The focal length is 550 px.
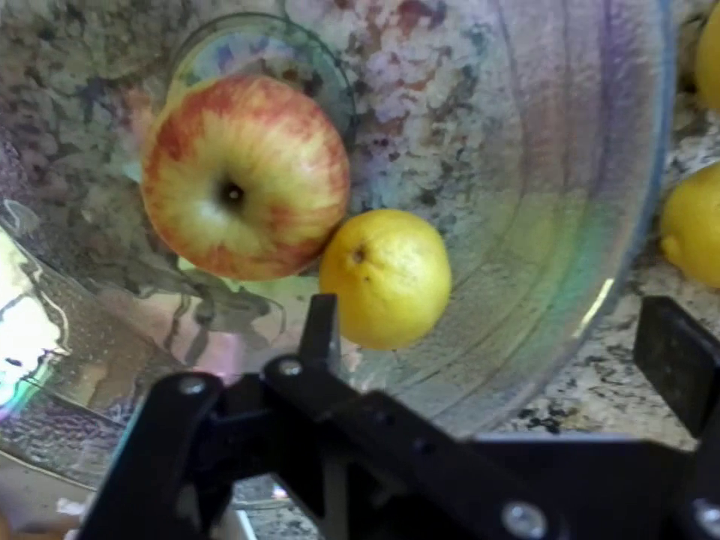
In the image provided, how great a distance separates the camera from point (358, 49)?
246 millimetres

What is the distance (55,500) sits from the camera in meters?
0.372

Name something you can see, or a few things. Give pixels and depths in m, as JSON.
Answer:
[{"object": "red-yellow apple", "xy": [247, 181], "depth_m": 0.202}]

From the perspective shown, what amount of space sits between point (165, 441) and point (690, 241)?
0.227 m

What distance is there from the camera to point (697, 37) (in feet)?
0.768

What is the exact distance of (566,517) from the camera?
0.246 feet

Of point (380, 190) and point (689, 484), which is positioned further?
point (380, 190)

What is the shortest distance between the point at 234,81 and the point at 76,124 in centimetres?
11.1

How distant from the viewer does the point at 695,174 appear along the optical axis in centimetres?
23.9

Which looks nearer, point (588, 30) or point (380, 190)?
point (588, 30)

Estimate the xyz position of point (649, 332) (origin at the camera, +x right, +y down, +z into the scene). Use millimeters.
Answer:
(81, 17, 150)

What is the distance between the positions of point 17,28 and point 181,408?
233mm

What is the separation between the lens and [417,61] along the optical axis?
0.806 ft

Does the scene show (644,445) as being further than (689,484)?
Yes

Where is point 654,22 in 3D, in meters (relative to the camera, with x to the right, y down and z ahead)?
(0.081, -0.068, 0.148)

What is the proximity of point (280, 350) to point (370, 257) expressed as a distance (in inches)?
5.17

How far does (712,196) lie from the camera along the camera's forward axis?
22.4 cm

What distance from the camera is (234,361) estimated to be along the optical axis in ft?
0.984
